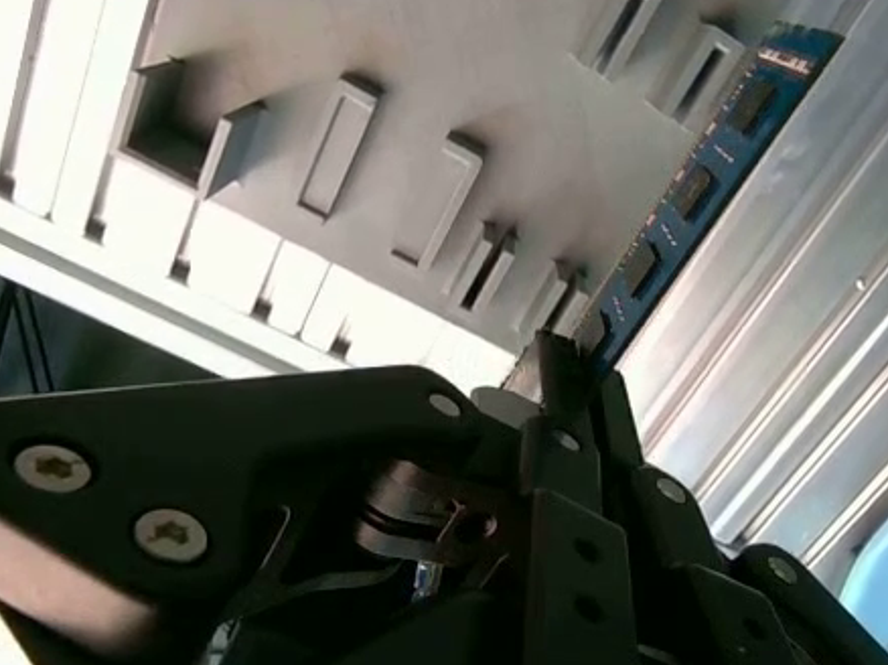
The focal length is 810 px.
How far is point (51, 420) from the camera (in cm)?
8.1
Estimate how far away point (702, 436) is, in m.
0.408
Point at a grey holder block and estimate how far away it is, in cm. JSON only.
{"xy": [345, 120], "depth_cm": 31.8}
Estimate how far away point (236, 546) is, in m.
0.078
